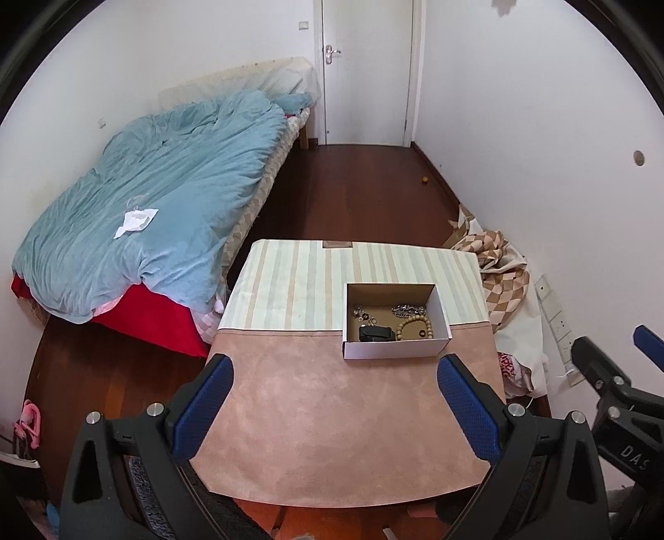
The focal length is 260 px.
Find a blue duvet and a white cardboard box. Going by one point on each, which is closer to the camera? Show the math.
Blue duvet: at (192, 162), depth ≈ 75.7 cm
White cardboard box: at (377, 298), depth ≈ 49.5 cm
Comparison: 49.5 < 75.7
Closer: white cardboard box
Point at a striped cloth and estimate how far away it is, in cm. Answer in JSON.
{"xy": [291, 283], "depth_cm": 55.9}
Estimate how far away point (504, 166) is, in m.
0.935
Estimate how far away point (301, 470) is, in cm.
31.4
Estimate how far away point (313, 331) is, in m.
0.481
